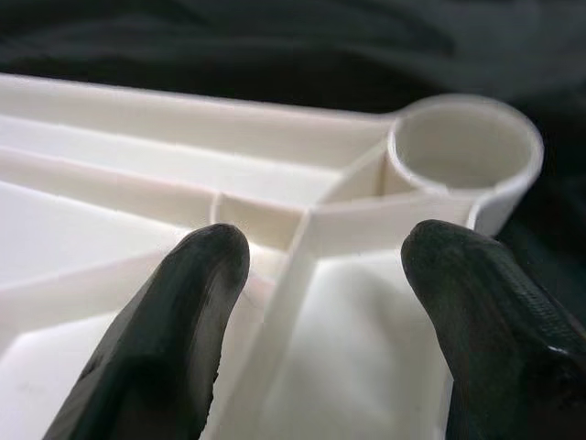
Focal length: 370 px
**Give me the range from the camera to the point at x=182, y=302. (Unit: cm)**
6.4 centimeters.

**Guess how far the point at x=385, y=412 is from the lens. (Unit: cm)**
11.3 centimeters.

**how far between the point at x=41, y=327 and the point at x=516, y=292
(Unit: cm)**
16.8 centimeters.

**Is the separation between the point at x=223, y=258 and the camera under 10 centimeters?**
Yes.

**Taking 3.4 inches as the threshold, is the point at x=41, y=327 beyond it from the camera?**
Yes.

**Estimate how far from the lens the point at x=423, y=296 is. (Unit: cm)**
8.7 centimeters.

